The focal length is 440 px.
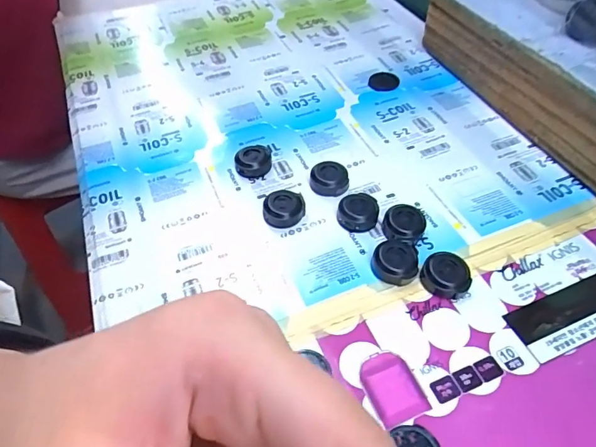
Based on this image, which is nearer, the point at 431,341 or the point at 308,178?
the point at 431,341

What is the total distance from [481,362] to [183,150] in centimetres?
28.6

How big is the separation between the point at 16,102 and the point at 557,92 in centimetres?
65.7

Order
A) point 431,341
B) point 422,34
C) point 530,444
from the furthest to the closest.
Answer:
point 422,34 → point 431,341 → point 530,444

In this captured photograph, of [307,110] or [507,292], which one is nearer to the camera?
[507,292]

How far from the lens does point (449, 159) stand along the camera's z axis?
36.2 cm

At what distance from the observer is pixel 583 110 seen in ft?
1.043

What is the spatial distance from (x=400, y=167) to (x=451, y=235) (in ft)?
0.247

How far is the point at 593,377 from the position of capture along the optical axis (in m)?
0.248

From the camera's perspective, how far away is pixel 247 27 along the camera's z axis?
1.715 feet

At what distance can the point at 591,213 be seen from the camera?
0.318m

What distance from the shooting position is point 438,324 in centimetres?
27.0

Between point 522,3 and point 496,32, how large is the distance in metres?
0.060

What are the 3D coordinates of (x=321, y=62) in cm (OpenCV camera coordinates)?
(2.5, -17.1, 46.6)

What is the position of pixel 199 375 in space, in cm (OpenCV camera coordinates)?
(-1.8, 2.8, 8.1)

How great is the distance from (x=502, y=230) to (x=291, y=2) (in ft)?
1.326

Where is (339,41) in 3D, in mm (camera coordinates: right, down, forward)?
(47, -206, 495)

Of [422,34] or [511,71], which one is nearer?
[511,71]

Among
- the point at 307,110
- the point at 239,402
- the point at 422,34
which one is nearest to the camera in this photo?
the point at 239,402

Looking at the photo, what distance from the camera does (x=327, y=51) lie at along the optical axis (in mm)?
481

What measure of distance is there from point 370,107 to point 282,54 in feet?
0.432

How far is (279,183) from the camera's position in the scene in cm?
35.7

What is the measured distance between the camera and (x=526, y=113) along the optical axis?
0.371m
